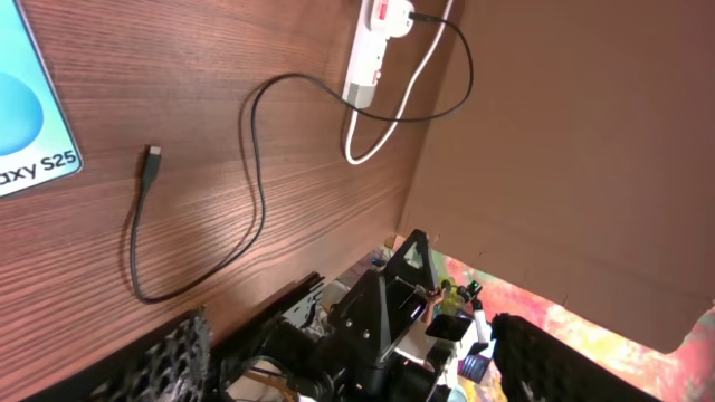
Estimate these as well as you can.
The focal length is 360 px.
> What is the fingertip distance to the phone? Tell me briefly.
Straight-line range from the fingertips to the phone: 250 mm.
